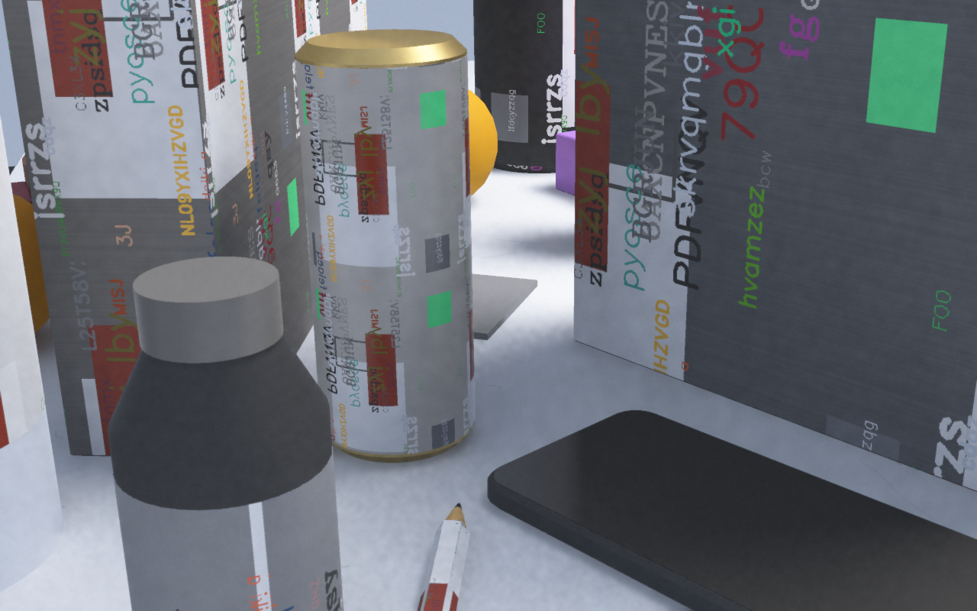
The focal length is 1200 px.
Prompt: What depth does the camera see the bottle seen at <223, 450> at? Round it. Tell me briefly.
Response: Maybe 24 cm.

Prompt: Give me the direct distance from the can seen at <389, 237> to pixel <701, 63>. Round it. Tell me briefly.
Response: About 13 cm, straight-line.

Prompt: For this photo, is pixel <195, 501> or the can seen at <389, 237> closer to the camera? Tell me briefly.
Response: Pixel <195, 501>, by the look of it.

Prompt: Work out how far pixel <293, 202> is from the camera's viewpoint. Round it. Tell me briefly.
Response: Roughly 47 cm from the viewpoint.

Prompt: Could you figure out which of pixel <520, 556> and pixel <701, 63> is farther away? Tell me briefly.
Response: The more distant is pixel <701, 63>.

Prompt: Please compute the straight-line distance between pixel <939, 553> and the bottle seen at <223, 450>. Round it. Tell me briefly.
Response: The distance is about 20 cm.

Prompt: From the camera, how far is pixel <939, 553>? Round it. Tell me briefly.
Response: Around 32 cm.

